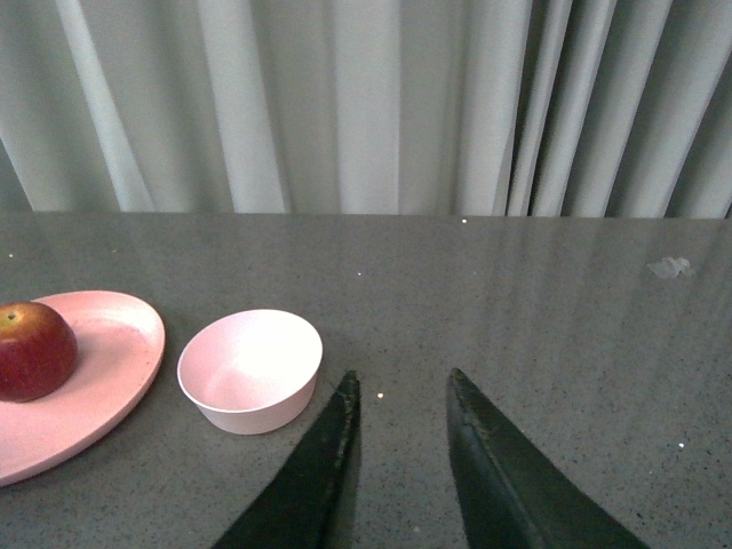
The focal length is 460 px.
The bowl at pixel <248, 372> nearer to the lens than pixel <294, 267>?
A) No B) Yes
B
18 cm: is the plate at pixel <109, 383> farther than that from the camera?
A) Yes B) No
A
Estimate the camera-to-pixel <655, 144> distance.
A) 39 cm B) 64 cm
B
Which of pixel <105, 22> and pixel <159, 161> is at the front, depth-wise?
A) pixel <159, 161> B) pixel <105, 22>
B
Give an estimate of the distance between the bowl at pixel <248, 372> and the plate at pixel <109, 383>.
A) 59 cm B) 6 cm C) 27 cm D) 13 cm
D
